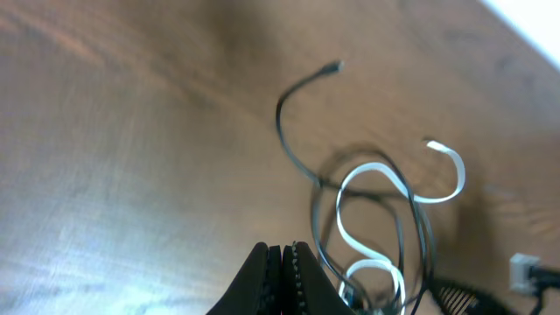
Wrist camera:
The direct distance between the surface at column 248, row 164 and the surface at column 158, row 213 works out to 10 cm.
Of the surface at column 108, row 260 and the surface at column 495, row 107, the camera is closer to the surface at column 108, row 260.
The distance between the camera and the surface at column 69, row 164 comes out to 23 cm.
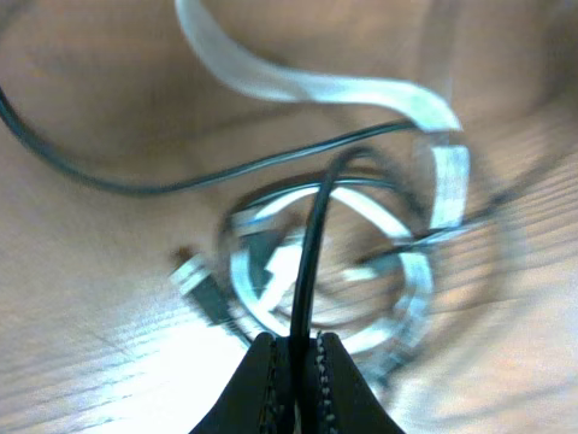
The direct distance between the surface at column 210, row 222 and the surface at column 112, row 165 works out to 5 cm.
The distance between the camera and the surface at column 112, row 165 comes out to 17 cm.
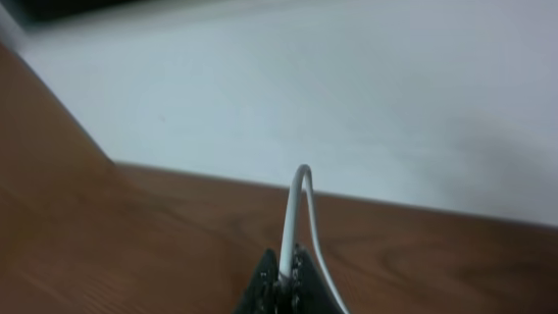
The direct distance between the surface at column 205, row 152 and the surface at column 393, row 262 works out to 43 cm.
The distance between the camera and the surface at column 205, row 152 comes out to 72 cm.
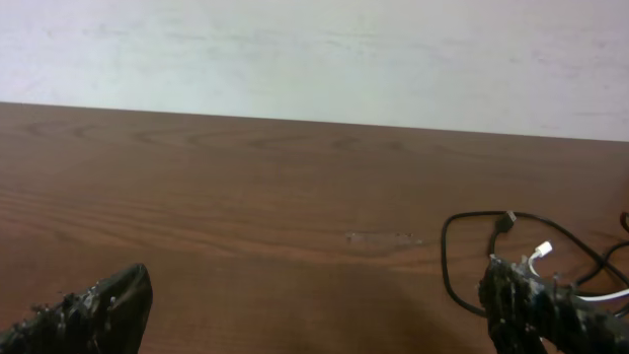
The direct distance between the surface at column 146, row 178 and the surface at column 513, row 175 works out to 52 cm.
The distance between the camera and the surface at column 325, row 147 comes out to 53 cm.
